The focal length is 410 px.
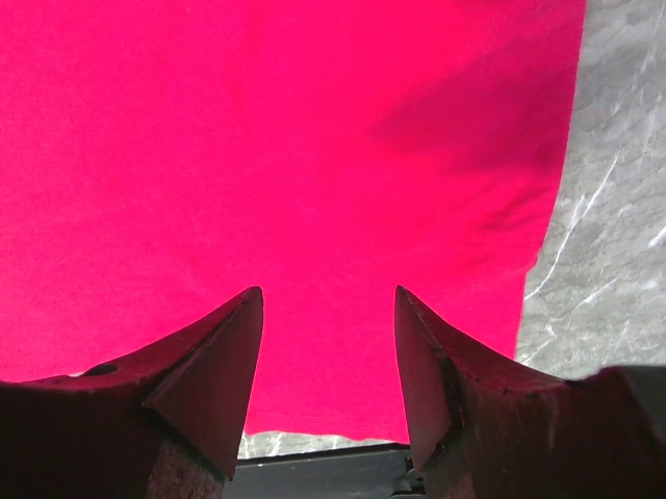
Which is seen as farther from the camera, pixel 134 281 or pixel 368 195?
pixel 134 281

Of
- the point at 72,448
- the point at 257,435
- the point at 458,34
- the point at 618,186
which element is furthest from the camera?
the point at 257,435

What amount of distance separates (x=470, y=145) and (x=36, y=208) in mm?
232

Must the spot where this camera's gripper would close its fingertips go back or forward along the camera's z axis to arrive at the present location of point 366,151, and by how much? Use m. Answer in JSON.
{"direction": "forward", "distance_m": 0.046}

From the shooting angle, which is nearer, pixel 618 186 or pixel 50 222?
pixel 618 186

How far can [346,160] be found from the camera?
198mm

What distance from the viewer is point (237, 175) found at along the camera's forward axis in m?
0.206

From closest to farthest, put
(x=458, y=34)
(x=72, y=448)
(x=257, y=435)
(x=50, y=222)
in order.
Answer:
(x=72, y=448) < (x=458, y=34) < (x=50, y=222) < (x=257, y=435)

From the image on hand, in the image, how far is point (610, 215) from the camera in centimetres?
20.5

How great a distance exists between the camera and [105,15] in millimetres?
171

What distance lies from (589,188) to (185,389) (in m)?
0.201

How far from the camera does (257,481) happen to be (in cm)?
34.7

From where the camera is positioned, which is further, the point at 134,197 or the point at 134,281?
the point at 134,281

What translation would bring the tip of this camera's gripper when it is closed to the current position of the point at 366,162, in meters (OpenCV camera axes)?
(0.018, -0.059, 0.049)

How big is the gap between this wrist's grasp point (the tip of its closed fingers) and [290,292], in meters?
0.096

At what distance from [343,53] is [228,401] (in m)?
0.144

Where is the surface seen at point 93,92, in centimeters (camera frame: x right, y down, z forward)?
(-11.5, -7.2, 18.8)

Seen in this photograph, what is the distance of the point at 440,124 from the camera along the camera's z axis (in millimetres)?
187

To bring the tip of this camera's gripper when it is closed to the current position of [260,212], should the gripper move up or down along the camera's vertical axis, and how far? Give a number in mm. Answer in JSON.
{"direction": "up", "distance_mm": 37}

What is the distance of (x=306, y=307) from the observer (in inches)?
9.72

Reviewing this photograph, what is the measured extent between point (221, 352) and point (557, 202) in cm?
17.9

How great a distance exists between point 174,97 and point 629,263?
0.247 meters

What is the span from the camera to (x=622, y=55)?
6.63 inches

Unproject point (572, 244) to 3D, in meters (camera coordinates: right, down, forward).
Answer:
(0.122, -0.001, 0.214)

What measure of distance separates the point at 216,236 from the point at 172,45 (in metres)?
0.096

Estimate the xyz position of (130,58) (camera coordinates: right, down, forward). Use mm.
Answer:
(-94, -84, 180)

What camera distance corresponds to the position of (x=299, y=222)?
0.715 feet
